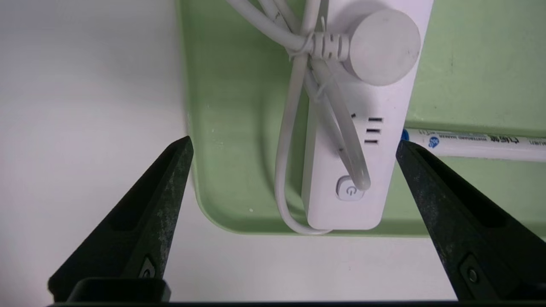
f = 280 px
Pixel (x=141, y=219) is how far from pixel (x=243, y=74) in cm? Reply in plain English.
Close to 11.3 centimetres.
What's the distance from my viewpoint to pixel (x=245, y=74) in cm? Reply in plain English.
I'd say 16.6 centimetres.
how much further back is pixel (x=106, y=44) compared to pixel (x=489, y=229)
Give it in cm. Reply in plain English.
Around 8.7 centimetres deeper.
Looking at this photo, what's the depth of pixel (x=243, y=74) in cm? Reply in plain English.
The depth is 16.6 centimetres.
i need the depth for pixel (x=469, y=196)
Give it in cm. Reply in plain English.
It's roughly 8.5 centimetres from the lens.
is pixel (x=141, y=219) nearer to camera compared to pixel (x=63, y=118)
yes
